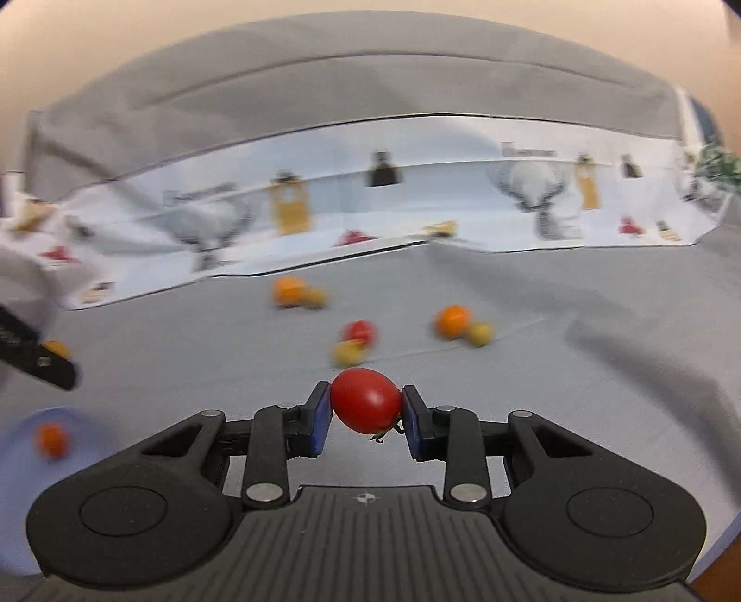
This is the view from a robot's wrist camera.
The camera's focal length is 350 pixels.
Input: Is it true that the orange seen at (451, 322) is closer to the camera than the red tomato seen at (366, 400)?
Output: no
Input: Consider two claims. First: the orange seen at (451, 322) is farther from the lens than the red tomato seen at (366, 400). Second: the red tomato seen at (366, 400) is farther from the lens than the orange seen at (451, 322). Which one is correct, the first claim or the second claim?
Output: the first claim
